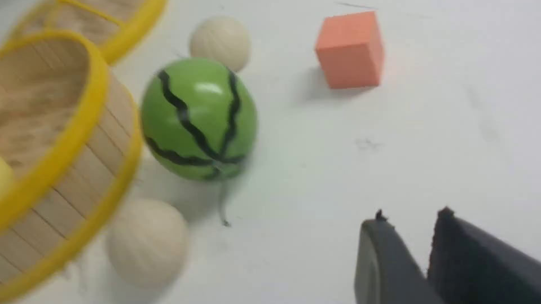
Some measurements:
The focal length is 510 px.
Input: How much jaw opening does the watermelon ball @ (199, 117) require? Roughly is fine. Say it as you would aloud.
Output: three inches
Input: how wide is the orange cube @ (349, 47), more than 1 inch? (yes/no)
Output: yes
